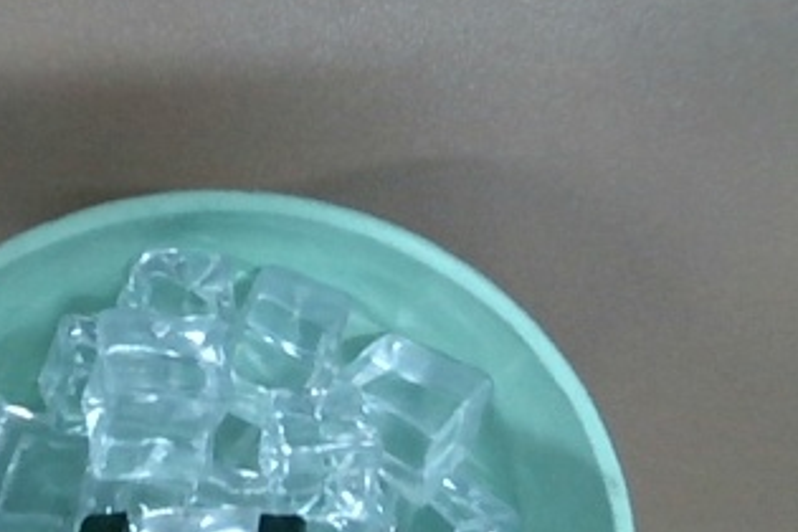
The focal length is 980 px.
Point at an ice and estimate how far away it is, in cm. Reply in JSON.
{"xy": [429, 399], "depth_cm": 18.3}
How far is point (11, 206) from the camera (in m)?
0.201
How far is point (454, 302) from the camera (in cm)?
16.6
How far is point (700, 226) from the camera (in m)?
0.202
